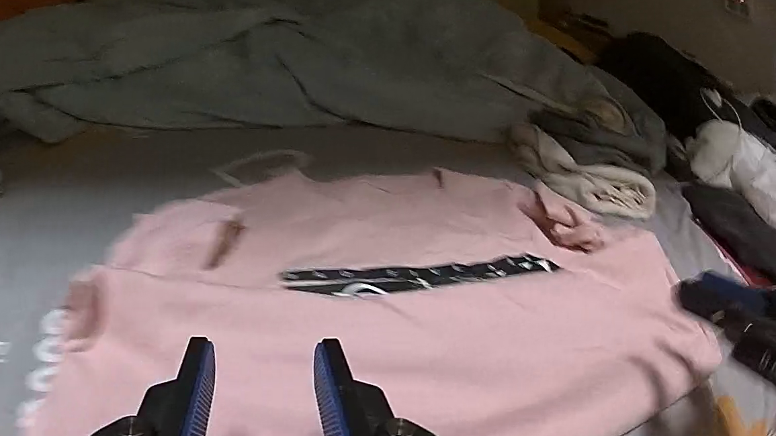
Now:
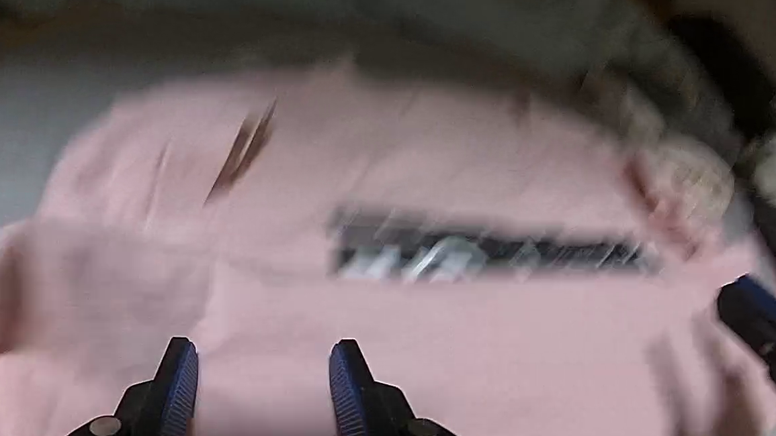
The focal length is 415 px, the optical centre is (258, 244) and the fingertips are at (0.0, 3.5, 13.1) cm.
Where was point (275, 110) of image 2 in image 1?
[246, 212]
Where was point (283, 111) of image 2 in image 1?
[252, 211]
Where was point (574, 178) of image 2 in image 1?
[481, 219]
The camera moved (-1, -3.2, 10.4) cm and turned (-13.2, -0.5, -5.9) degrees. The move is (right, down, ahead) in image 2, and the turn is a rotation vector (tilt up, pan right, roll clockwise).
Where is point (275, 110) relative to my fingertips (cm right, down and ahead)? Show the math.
In image 1: (246, 212)
Lens distortion: small
Corrected for the turn = (246, 212) rotated by (13.2, 0.5, 5.9) degrees = (258, 112)
Disparity in x = 258 − 275 = -17 px
Pixels from centre = 258 − 258 = 0 px
Depth = (focal length × move right − pixels from centre × move ahead) ÷ disparity = (415 × (-1) − 0 × 10.4) ÷ (-17) = (-415 − 0) ÷ (-17) = -415 ÷ (-17) = 24.4 cm
Right of the camera ≈ 1.0 cm
Down from the camera ≈ -8.2 cm
Offset = (right, down, depth) − fingertips = (1.0, -8.2, 24.4) − (0.0, 3.5, 13.1) = (1.0, -11.7, 11.3) cm
Would the fingertips close on that exact spot? no
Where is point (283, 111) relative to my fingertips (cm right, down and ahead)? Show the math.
In image 1: (252, 211)
Lens distortion: too large to triangulate
Estimated depth ≈ 24.8 cm
Right of the camera ≈ 1.5 cm
Down from the camera ≈ -8.2 cm
Offset = (right, down, depth) − fingertips = (1.5, -8.2, 24.8) − (0.0, 3.5, 13.1) = (1.5, -11.7, 11.7) cm
Would the fingertips close on that exact spot? no
